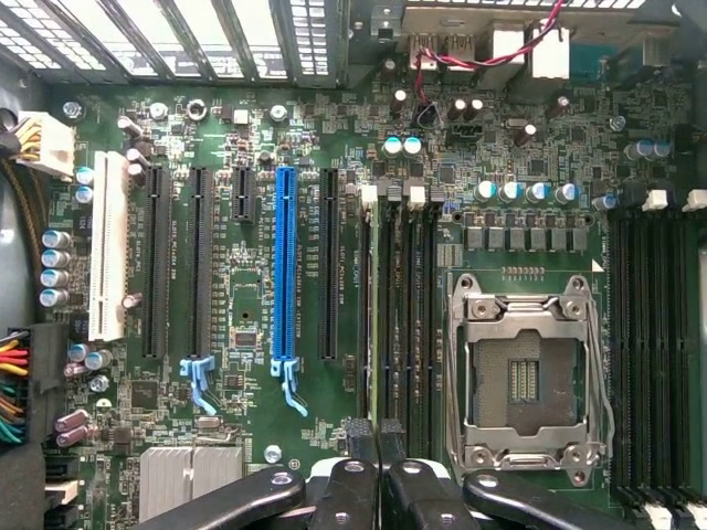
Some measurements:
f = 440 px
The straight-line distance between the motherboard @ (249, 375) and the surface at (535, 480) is 0.149 m.
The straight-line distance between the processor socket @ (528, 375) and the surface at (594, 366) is 0.034 m.
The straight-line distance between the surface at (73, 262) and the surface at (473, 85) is 0.213 m.
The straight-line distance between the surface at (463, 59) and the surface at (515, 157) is 0.054 m.
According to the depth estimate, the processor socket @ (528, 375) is 0.210 m from the camera.
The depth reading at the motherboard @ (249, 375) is 0.208 m.
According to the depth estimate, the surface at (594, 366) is 0.212 m from the camera.
